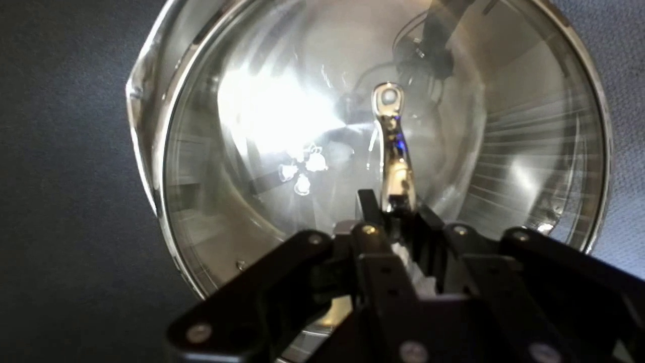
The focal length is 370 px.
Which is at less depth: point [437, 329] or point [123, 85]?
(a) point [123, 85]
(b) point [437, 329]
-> (b)
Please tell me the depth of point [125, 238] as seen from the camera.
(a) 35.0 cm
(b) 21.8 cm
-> (a)
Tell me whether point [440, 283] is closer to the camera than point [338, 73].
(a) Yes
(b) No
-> (a)
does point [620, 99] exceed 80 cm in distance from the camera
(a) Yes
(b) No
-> (b)
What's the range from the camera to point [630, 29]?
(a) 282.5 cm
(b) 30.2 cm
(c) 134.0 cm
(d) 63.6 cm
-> (b)
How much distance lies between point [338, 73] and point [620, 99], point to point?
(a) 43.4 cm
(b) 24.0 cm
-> (b)
